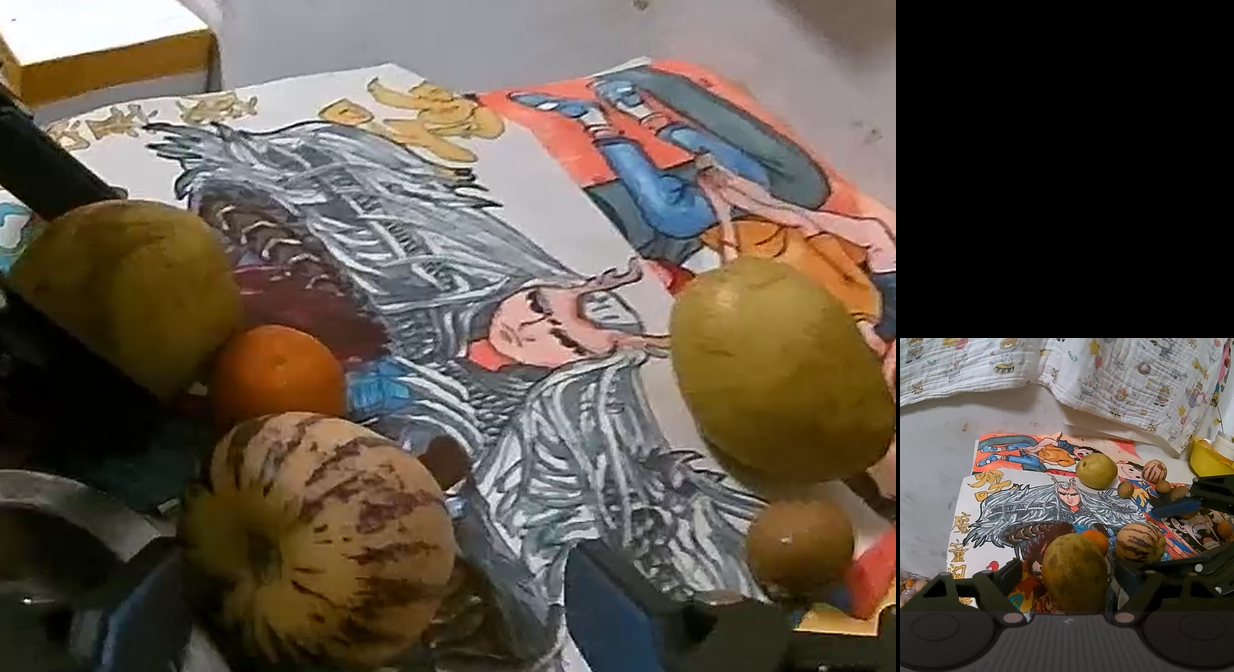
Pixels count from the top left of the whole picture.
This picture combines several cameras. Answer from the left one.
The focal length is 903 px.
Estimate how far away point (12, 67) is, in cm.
85.8
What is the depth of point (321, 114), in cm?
31.1
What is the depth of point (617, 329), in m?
0.270
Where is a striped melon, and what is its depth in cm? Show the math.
Position in the image: (315, 537)
Edges: (202, 480), (438, 610)
Apparent size = √((438 − 202)² + (610 − 480)²) = 269 px
Actual size ≈ 4.9 cm
Distance from the camera = focal length × actual size / apparent size = 903 × 4.9 / 269 = 16.4 cm
